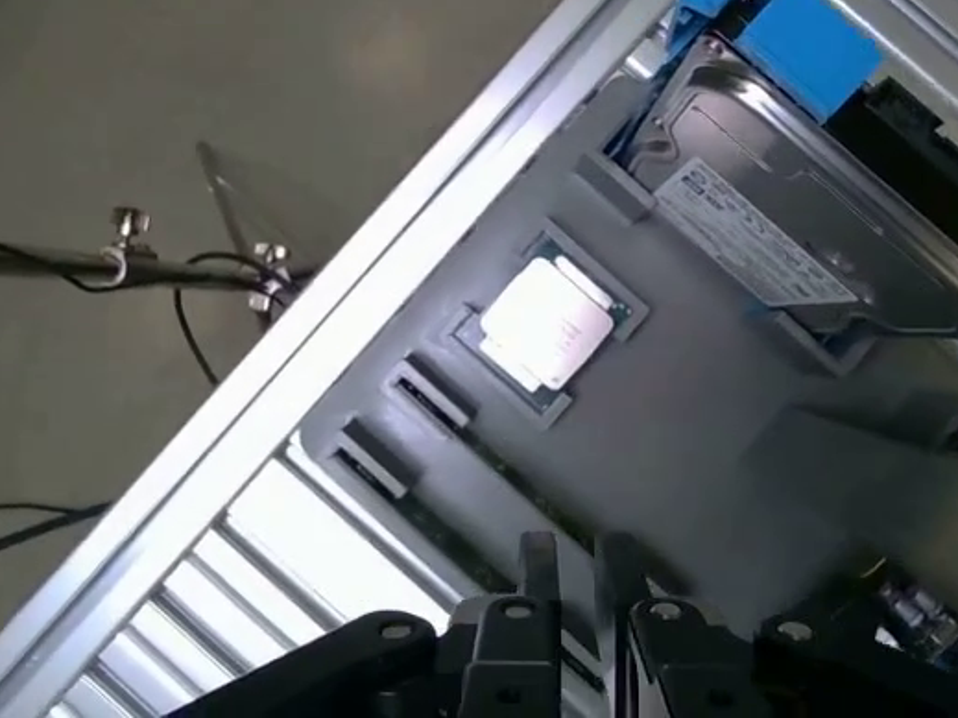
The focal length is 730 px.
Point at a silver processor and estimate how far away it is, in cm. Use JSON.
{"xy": [556, 322], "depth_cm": 28.5}
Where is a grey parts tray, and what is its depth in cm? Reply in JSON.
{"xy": [707, 403], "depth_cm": 29.6}
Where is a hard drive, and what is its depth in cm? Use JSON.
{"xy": [816, 220], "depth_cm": 18.1}
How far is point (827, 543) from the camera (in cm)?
29.2
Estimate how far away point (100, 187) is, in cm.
119.0
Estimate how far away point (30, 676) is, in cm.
30.5
